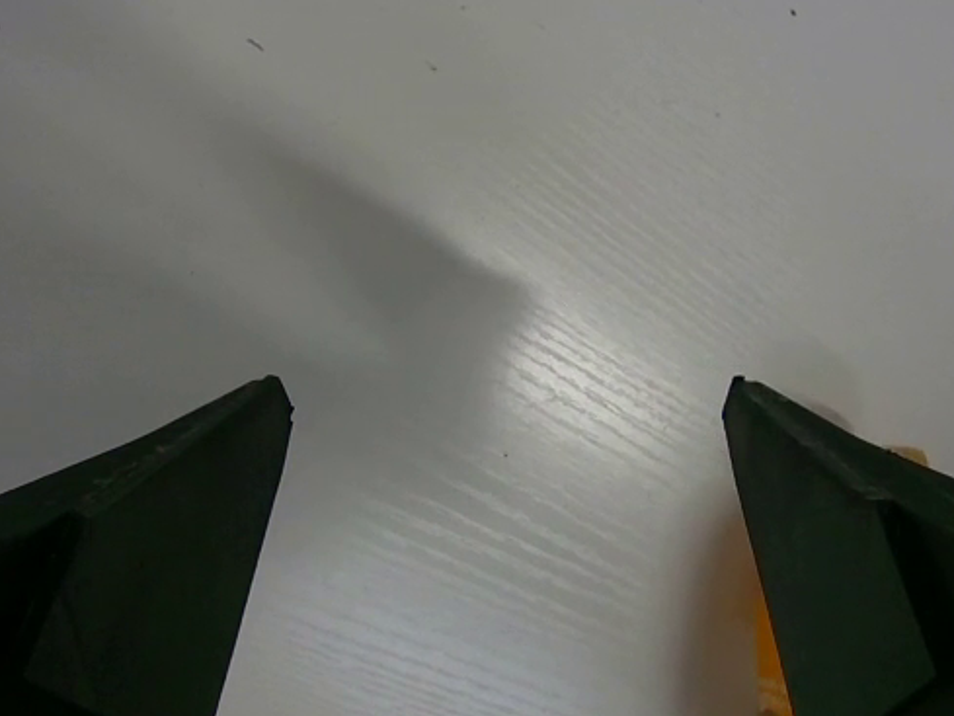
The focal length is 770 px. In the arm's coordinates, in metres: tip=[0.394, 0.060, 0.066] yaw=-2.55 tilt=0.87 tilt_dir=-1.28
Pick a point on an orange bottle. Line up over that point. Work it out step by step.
Orange bottle: at (765, 693)
Where the gripper would land: (439, 362)
Offset right in the picture ≈ 0.089 m
Offset up in the picture ≈ -0.097 m
Picture right, in the arm's axes = (cos(yaw), sin(yaw)) = (cos(-2.55), sin(-2.55)) = (-0.830, -0.558)
Picture up, in the arm's axes = (-sin(yaw), cos(yaw)) = (0.558, -0.830)
Move = offset right · picture right + offset up · picture up = 0.089 · (-0.830, -0.558) + (-0.097) · (0.558, -0.830) = (-0.128, 0.031) m
New position = tip + move = (0.394, 0.060) + (-0.128, 0.031) = (0.266, 0.091) m
Distance to move = √((-0.128)² + 0.031²) = 0.132 m
Lined up before the move (within 0.02 m)? 0.132 ≥ 0.02, so no
